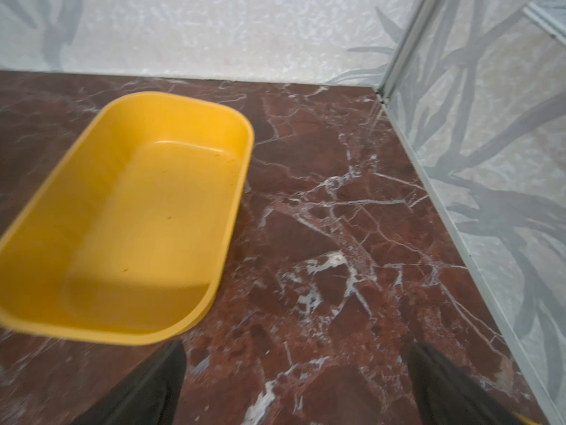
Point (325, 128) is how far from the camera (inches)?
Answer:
15.7 in
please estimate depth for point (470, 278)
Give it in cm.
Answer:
29.3 cm
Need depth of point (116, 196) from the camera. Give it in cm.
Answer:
28.3 cm
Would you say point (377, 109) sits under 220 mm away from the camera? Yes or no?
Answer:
No
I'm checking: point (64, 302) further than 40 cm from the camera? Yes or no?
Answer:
No
